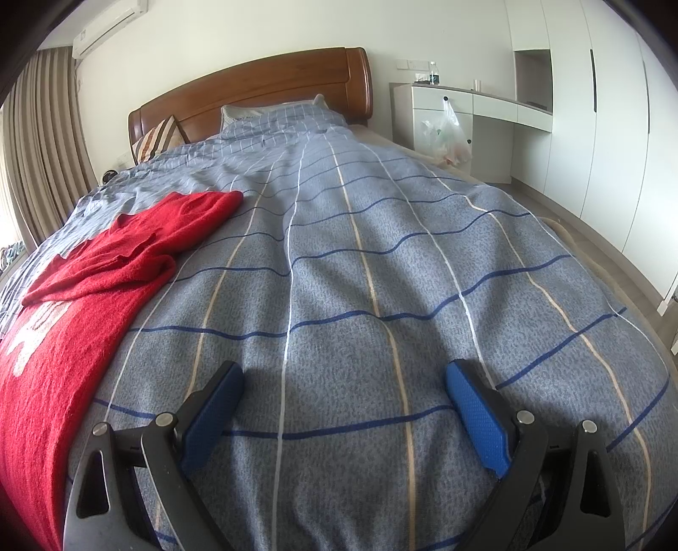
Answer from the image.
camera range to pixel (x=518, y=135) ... 1.55 metres
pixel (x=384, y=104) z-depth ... 1.49 metres
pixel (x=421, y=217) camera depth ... 0.17 metres
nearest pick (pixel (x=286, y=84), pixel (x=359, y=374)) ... Pixel (x=359, y=374)
